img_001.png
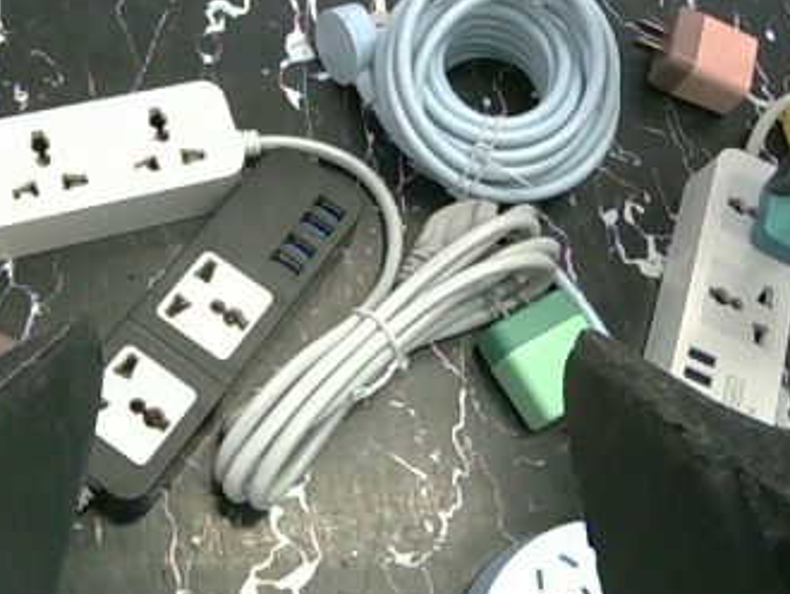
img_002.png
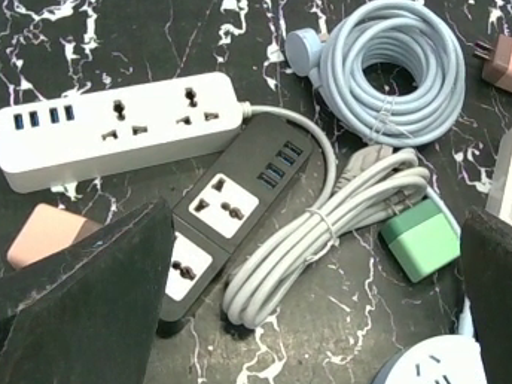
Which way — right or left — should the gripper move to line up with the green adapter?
right
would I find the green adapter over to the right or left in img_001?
right
